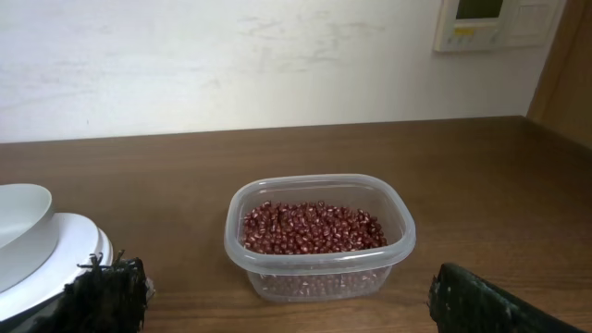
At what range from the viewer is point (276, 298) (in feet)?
0.883

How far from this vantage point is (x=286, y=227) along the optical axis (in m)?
0.284

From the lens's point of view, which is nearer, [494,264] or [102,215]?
[494,264]

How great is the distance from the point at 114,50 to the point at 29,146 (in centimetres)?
26.0

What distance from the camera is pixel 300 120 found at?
24.57 inches

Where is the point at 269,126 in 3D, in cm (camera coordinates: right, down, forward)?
(-4.9, -8.3, 62.4)

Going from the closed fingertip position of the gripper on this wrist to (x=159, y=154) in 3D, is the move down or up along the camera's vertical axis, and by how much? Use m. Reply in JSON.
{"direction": "up", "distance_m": 0.057}

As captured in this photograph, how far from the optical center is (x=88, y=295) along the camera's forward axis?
69 mm

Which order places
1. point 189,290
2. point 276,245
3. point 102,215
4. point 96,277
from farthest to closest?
point 102,215
point 189,290
point 276,245
point 96,277

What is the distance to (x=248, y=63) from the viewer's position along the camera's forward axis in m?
0.560

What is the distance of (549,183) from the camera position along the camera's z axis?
0.429 meters

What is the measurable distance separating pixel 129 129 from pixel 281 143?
31.2 cm

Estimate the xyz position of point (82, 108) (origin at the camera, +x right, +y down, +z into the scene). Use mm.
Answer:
(-405, -111, 572)

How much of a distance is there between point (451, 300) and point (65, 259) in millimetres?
322

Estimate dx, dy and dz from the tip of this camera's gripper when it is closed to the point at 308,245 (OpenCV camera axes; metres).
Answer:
(0.013, 0.035, 0.170)

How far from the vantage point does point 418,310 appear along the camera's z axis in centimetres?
26.3

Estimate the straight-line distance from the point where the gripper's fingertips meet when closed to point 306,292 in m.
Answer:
0.184

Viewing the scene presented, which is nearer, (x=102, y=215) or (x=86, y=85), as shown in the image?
(x=102, y=215)

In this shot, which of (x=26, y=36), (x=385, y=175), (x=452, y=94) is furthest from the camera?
(x=452, y=94)

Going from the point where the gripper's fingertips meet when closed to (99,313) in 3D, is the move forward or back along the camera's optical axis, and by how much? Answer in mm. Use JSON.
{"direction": "back", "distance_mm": 22}

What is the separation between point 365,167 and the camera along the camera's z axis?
0.479 meters

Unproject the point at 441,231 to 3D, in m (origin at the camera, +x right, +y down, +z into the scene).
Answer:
(0.173, 0.076, 0.349)

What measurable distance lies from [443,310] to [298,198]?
231mm

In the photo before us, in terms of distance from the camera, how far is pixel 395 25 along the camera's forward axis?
54.9cm

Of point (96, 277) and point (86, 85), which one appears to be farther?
point (86, 85)

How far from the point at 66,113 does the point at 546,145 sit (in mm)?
897

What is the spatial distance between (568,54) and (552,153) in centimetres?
22.9
